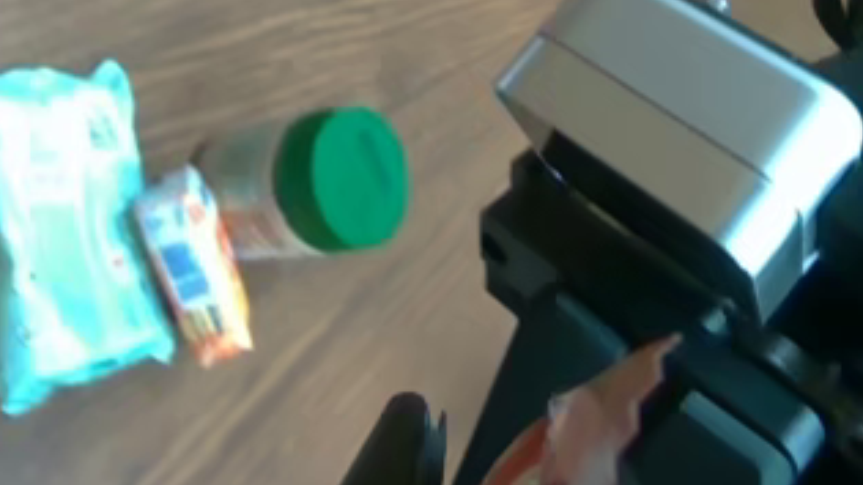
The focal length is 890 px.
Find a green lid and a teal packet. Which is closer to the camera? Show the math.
Green lid: pixel (343, 163), depth ~ 39.6 cm
Teal packet: pixel (39, 121), depth ~ 35.1 cm
Depths: 35.1 < 39.6
Answer: teal packet
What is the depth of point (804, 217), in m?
0.104
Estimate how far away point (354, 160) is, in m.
0.402
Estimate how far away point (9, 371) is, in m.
0.328
